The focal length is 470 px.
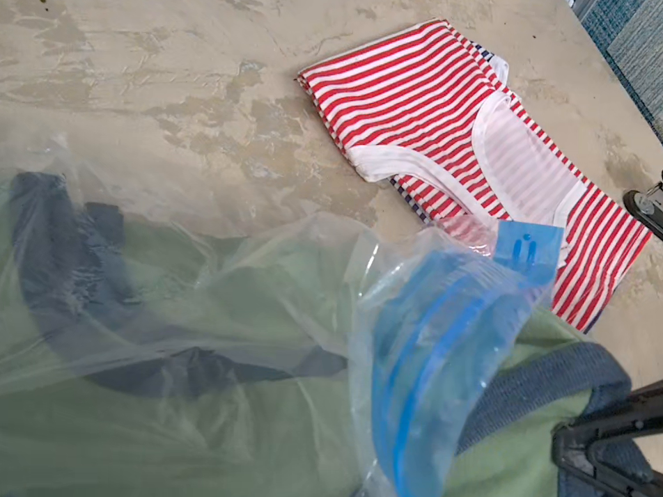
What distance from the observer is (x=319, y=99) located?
391mm

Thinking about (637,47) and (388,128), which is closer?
(388,128)

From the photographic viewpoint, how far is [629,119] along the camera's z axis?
55.8 centimetres

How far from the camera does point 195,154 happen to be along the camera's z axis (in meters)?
0.36

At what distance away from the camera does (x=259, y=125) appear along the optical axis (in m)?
0.39

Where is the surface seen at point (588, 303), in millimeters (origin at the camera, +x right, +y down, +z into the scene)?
(223, 44, 367)

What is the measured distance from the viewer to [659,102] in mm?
595

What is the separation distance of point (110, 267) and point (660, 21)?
27.64 inches

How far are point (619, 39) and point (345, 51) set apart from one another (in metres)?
0.47

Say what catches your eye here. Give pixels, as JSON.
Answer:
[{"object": "vacuum bag", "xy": [423, 336]}]

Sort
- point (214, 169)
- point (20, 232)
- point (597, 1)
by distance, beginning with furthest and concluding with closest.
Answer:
point (597, 1)
point (214, 169)
point (20, 232)

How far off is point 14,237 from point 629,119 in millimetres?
631

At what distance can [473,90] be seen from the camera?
0.46 metres

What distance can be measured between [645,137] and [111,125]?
58.1 centimetres

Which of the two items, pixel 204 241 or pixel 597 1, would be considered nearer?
pixel 204 241

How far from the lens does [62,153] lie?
1.106ft

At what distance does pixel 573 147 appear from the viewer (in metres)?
0.49

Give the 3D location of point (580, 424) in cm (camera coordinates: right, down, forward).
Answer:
(9.7, 6.5, 16.2)
